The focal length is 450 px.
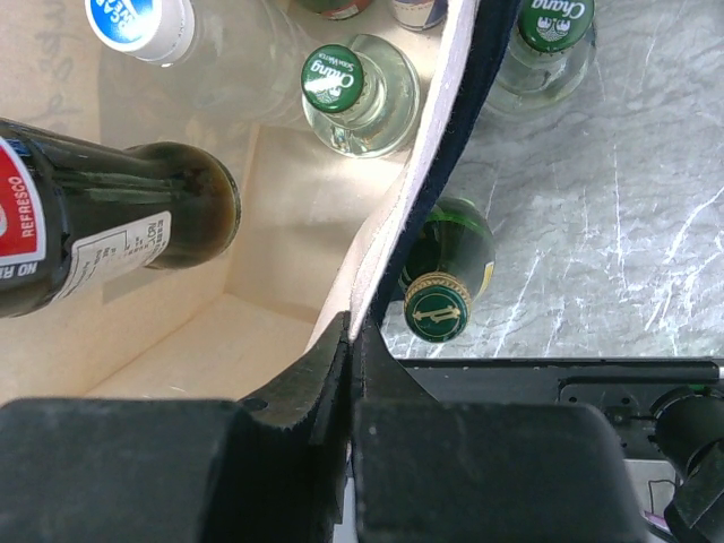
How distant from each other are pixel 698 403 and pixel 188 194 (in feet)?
1.24

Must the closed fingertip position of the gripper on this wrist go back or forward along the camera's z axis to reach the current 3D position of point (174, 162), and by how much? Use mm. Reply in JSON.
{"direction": "forward", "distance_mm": 43}

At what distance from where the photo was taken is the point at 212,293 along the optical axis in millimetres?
373

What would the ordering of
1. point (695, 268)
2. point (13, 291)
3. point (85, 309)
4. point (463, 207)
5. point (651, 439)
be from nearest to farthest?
point (13, 291), point (85, 309), point (463, 207), point (695, 268), point (651, 439)

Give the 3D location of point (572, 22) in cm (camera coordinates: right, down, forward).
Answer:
(7.5, -9.2, 16.4)

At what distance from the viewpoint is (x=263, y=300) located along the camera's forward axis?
390 mm

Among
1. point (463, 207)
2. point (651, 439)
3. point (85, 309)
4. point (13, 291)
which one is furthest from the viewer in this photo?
point (651, 439)

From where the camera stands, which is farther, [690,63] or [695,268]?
[695,268]

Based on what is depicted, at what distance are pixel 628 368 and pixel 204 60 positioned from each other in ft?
1.21

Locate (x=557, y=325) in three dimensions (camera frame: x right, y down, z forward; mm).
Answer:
(152, 46, 361)

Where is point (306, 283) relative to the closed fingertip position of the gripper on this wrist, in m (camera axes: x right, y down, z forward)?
(-0.051, -0.006, 0.239)

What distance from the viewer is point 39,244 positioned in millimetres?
120

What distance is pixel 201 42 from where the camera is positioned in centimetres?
17.6

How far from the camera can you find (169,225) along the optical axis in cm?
18.1

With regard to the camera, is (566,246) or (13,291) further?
(566,246)

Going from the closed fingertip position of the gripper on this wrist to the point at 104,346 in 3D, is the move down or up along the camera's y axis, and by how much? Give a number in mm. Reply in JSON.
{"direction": "down", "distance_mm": 27}

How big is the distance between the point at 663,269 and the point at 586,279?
0.182ft

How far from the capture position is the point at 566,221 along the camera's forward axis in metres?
0.34

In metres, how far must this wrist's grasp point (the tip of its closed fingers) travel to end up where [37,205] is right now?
0.10

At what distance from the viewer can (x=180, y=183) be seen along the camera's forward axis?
189 mm

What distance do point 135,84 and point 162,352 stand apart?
0.561 ft

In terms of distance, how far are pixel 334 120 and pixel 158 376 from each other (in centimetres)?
19.5

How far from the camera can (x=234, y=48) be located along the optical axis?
0.20 m

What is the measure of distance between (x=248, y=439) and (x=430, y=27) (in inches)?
13.17

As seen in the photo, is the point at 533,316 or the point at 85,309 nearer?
the point at 85,309

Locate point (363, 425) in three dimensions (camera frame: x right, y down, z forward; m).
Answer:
(-0.001, 0.012, 0.033)

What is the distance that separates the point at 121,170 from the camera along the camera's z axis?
0.16 m
